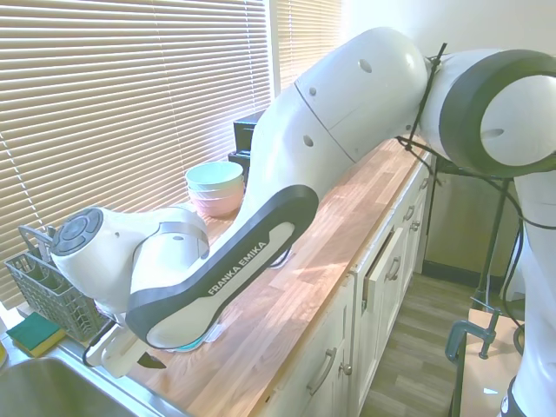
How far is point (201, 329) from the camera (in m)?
0.378
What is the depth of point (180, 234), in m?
0.420
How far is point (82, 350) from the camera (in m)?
0.466
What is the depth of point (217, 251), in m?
0.339
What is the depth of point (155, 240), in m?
0.408
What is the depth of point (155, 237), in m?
0.412
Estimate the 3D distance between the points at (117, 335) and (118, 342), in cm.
1.1
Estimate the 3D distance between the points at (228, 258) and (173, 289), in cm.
7.1
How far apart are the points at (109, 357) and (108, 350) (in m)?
0.015
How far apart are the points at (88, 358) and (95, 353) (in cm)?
1.2
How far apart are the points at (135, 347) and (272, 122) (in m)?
0.413
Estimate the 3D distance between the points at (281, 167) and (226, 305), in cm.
16.4
